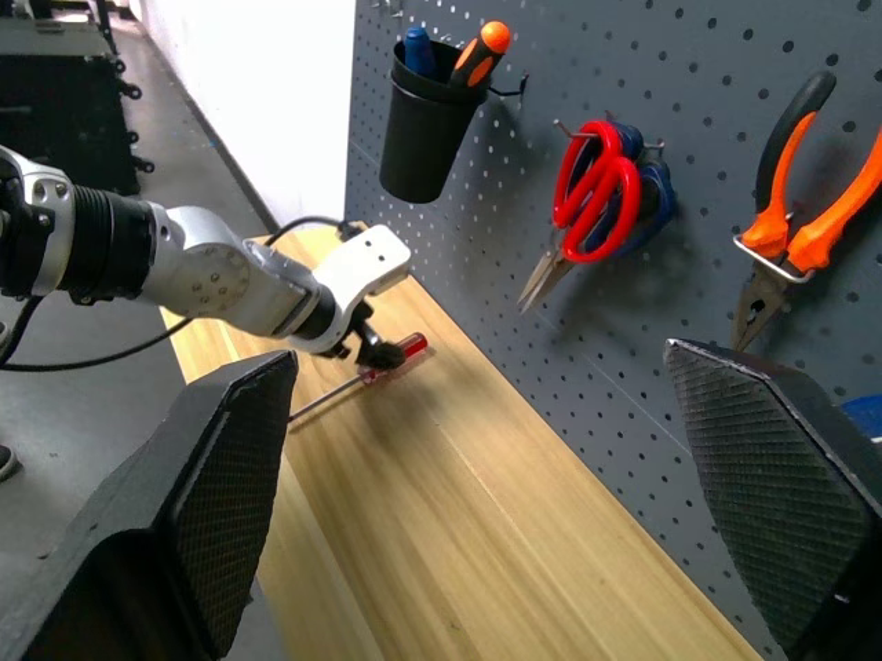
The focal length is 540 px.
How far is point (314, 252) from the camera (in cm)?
71.3
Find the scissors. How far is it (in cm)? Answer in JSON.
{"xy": [583, 193], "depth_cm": 35.9}
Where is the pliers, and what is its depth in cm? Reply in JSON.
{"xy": [782, 265], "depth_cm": 29.4}
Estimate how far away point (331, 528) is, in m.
0.425
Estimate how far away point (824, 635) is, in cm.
6.6
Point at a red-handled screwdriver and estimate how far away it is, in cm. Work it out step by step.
Pixel: (488, 47)
Opposite edges: (459, 85), (504, 25)
Size in the image = sqrt((504 - 459)**2 + (85 - 25)**2) = 75 px
Actual size ~ 5.4 cm
Depth = focal length * actual size / size in the image = 540 * 5.4 / 75 = 38.9 cm
